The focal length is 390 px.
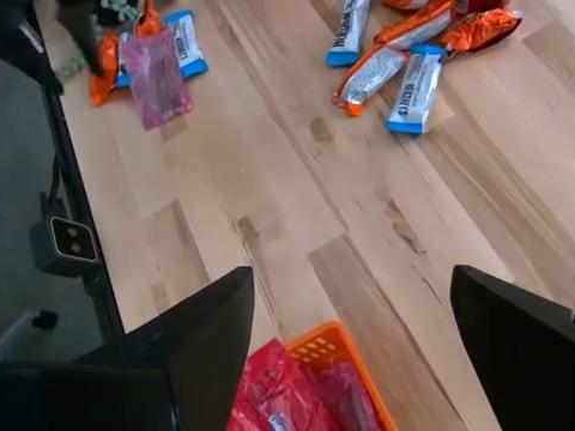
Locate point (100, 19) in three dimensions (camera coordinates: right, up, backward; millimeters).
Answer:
(-227, 238, -491)

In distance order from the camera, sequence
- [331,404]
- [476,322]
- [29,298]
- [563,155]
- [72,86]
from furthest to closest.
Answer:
[29,298]
[72,86]
[563,155]
[331,404]
[476,322]

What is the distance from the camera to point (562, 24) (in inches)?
12.86

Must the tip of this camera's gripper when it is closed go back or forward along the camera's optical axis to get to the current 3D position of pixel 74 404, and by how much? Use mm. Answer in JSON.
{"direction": "back", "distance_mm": 67}

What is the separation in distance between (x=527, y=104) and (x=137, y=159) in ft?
1.268

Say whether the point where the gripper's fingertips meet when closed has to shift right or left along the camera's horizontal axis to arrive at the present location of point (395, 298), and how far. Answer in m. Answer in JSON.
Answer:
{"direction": "right", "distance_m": 0.066}

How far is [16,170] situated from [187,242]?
1.705m

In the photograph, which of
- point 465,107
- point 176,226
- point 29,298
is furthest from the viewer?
point 29,298

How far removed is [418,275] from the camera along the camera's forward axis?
0.302 m

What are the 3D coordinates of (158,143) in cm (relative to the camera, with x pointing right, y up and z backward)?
(-13.7, 7.8, -43.1)

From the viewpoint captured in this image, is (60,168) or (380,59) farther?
(60,168)

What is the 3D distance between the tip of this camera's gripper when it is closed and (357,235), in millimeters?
224

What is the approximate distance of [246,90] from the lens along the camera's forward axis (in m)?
0.416

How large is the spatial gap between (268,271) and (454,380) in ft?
0.558

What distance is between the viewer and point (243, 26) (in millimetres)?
446

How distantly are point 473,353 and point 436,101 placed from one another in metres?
0.302

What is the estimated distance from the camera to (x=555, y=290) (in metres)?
0.267

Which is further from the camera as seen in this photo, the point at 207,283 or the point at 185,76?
the point at 185,76

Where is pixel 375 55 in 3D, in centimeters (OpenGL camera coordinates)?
(8.3, 15.0, -35.8)

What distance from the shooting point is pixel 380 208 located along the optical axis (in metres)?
0.329

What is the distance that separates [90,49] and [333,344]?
0.322 m

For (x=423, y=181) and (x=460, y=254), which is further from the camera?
(x=423, y=181)

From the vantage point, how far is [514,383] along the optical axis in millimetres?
74

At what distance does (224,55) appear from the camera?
1.448 feet

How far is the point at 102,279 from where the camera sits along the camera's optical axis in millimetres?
394

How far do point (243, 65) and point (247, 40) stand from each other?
0.033 m

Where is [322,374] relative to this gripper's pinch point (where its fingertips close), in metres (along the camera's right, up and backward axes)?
(0.006, -0.096, -0.171)
